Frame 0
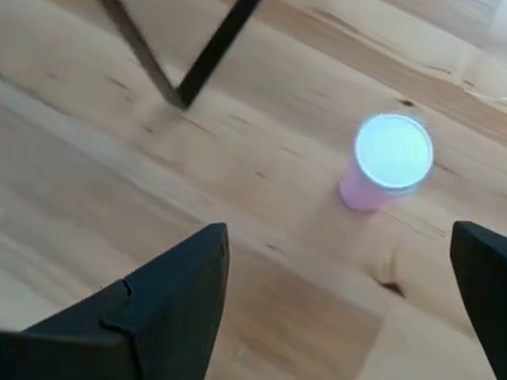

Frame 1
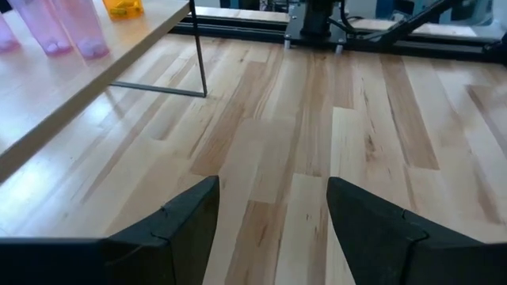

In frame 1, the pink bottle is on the left.
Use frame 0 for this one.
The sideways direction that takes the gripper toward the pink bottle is right.
